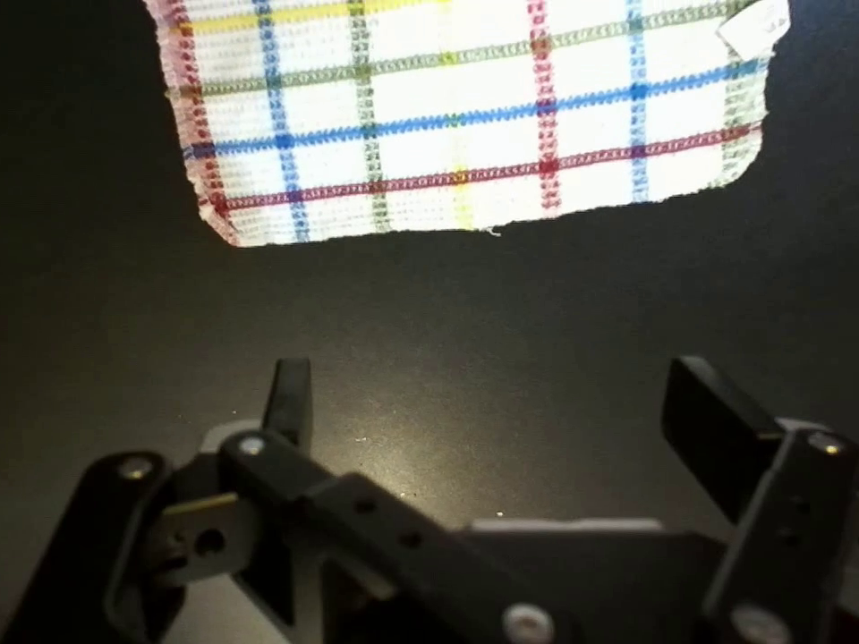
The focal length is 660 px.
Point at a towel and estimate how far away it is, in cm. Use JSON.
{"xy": [384, 114], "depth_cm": 32.1}
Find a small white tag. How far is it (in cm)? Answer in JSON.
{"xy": [757, 38], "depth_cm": 29.5}
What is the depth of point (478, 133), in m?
0.32
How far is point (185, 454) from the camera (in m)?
0.43
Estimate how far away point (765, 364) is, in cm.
38.2
